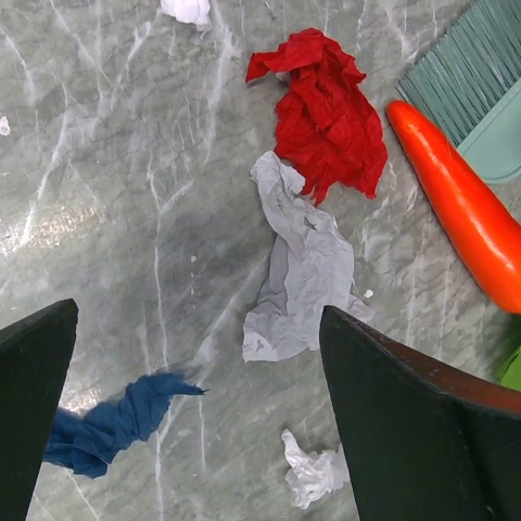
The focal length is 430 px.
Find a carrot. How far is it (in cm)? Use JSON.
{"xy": [505, 261], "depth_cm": 28.1}
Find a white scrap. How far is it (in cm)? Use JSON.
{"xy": [315, 474], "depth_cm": 27.1}
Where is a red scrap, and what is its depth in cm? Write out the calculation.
Pixel: (329, 132)
Opposite edges: (289, 38), (349, 185)
Apparent span = sqrt((349 - 289)**2 + (185 - 38)**2) = 159 px
Physical span ~ 9.5 cm
Depth = focal length * physical span / apparent span = 430 * 9.5 / 159 = 25.7 cm
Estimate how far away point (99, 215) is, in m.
0.257
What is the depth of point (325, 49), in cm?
26.1
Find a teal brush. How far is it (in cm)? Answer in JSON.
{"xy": [486, 84], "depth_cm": 31.0}
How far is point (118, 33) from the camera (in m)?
0.253
